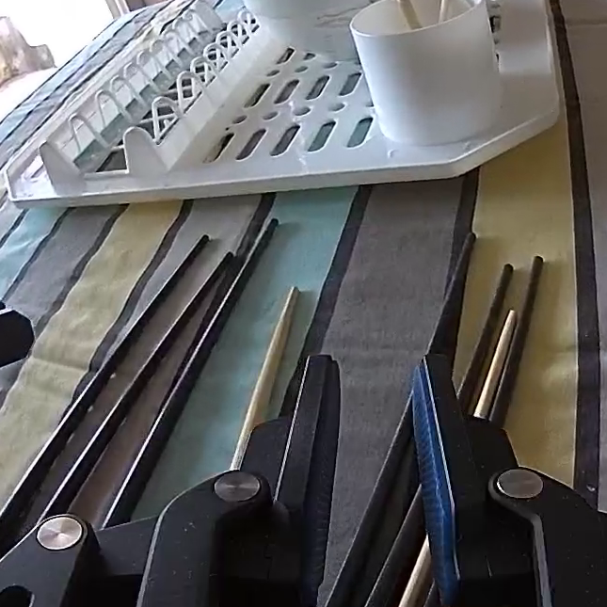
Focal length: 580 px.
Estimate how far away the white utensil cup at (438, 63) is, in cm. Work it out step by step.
True size ≈ 6.3 cm
Endpoints: (366, 81), (494, 51)
Apparent size = √((494 - 366)² + (81 - 51)²) = 131 px
Distance = focal length · true size / apparent size = 580 · 6.3 / 131 = 27.9 cm
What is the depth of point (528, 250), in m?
0.233
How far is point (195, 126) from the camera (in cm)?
36.3
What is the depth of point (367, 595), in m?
0.145
